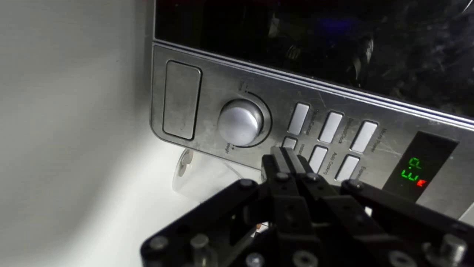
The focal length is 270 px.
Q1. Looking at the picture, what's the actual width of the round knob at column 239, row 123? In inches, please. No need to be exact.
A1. 1in

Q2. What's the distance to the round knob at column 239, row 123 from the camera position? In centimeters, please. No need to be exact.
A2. 18cm

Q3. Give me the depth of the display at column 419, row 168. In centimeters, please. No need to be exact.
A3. 17cm

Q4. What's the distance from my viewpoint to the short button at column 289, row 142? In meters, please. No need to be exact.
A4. 0.19m

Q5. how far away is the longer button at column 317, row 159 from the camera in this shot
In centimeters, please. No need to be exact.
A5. 19cm

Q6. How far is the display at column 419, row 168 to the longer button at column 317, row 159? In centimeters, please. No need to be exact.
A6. 6cm

